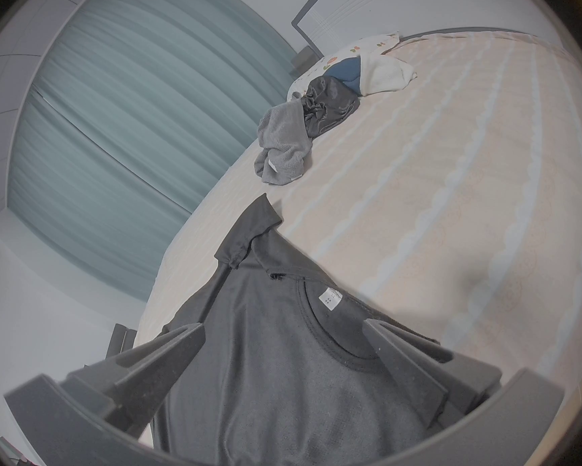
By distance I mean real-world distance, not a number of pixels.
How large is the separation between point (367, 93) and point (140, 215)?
6.251 feet

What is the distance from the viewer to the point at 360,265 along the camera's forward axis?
6.46 inches

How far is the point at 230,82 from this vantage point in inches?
41.75

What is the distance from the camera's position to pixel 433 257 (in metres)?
0.12

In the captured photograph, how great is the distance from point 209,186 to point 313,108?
4.341 ft

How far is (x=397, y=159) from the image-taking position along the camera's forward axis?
0.20 meters

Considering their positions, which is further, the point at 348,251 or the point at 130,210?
the point at 130,210

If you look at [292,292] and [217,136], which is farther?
[217,136]

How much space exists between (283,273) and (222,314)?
0.14 m

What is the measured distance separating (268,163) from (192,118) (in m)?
1.24

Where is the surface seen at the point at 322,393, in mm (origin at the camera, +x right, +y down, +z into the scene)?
(28, 131, 111)

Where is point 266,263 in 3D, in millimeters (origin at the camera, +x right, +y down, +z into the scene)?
(-35, 43, 242)

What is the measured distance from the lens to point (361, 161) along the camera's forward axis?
0.808 ft

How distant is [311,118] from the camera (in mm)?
393

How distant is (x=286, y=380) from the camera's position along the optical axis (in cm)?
13.4

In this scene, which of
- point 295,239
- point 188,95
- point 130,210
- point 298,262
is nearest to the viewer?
point 298,262

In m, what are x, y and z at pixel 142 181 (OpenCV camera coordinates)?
(-1.298, -0.462, 1.190)

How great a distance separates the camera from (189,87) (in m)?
0.97

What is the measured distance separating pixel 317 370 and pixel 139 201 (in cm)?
185.6

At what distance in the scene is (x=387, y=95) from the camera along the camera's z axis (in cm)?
30.4

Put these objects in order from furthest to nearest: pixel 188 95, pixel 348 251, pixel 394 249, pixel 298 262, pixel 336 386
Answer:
pixel 188 95, pixel 298 262, pixel 348 251, pixel 394 249, pixel 336 386

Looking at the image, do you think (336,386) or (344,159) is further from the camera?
(344,159)

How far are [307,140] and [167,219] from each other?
1608 millimetres
